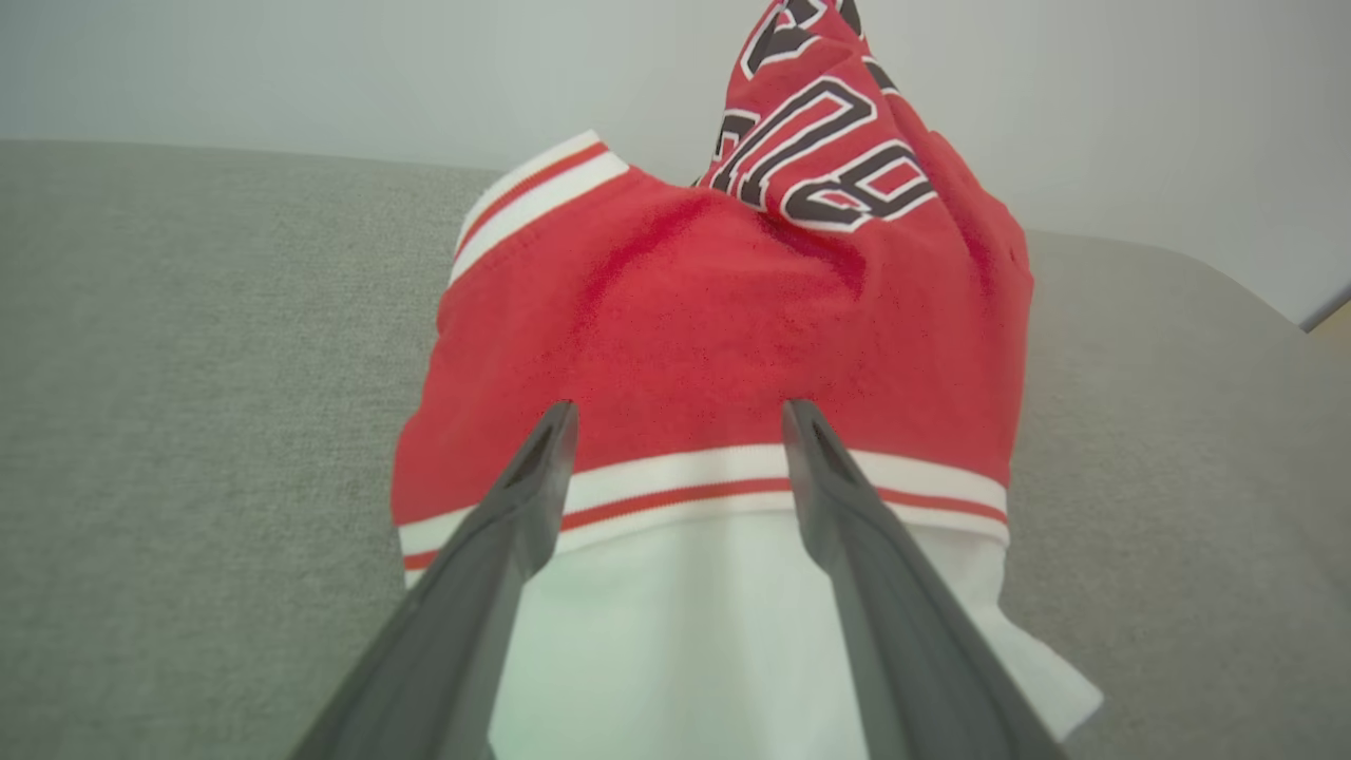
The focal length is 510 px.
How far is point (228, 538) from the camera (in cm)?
11.9
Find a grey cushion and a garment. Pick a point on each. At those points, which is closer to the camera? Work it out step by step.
Grey cushion: pixel (223, 278), depth ~ 17.6 cm
Garment: pixel (814, 278), depth ~ 13.8 cm
Compare the depths: 13.8 < 17.6
Closer to the camera: garment
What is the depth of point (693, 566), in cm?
12.6
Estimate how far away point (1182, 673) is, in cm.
15.5
